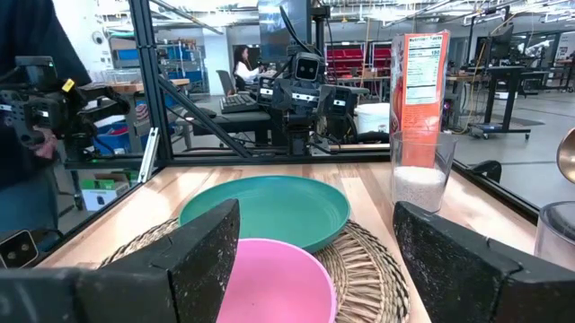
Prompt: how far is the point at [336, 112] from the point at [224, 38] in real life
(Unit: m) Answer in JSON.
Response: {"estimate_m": 4.68}

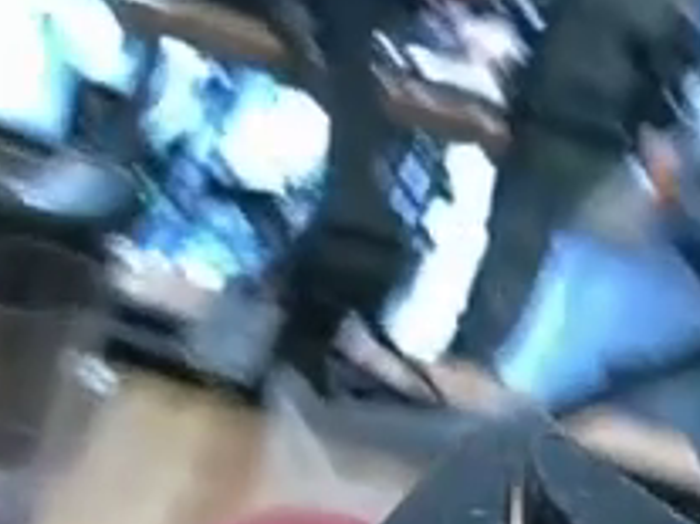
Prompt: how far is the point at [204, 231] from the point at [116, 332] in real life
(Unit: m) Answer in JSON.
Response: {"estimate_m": 2.25}

